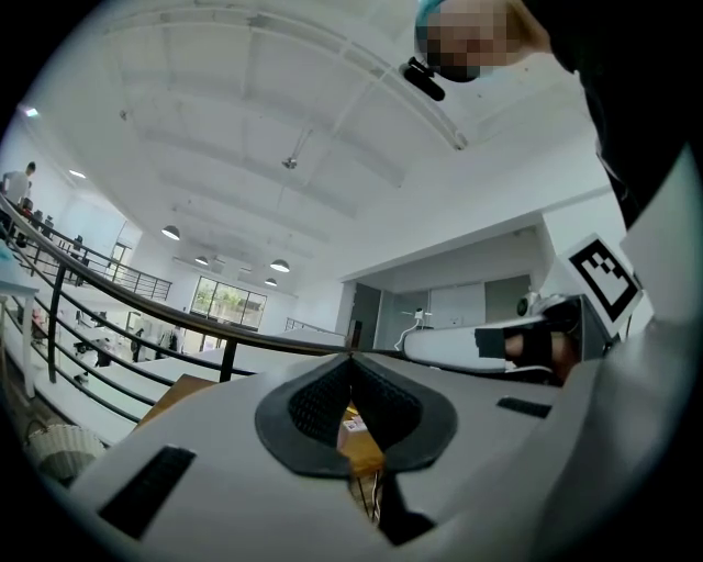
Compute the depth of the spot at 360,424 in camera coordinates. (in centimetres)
Around 54.7 centimetres.
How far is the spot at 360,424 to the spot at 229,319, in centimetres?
Around 782.7 centimetres.
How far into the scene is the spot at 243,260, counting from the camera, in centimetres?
Roughly 607.7 centimetres.
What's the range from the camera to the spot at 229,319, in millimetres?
That's 6167 millimetres.
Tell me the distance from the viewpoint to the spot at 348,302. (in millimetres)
That's 4015 millimetres.
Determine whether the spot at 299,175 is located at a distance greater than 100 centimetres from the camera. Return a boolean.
True
